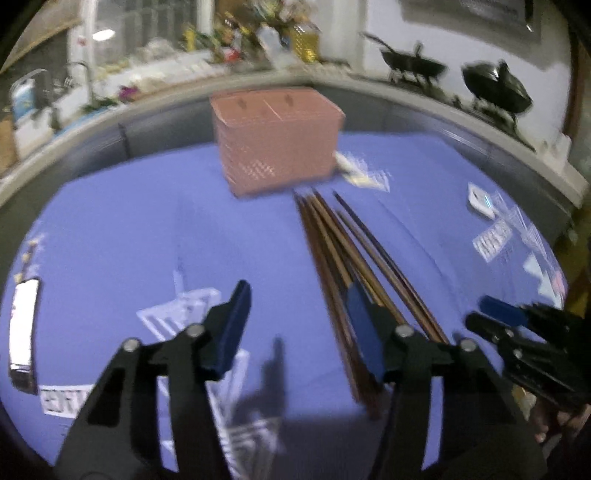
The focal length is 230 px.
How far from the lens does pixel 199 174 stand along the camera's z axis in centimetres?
33.4

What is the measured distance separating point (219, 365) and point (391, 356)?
58 mm

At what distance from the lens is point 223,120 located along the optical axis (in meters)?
0.219

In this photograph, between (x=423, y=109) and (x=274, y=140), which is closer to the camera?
(x=274, y=140)

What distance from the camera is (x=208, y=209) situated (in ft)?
0.891

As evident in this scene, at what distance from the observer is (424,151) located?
0.480 meters

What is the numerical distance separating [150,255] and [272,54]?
112.4 centimetres

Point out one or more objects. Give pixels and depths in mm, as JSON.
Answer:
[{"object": "table", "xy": [129, 236], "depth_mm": 229}, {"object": "pink lattice basket", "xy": [279, 139], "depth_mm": 256}]

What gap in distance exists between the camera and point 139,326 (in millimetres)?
157

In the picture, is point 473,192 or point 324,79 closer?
point 473,192

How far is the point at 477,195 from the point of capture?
0.336 meters

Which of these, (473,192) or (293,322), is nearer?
(293,322)

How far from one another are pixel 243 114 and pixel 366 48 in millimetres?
1236

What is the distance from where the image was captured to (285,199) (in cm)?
29.4

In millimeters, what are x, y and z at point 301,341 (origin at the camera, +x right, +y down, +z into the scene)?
(2, 87, 170)

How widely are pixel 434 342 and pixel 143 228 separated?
307mm

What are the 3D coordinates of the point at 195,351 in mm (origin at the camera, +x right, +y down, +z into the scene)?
(-37, 42, 67)

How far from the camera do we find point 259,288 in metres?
0.201
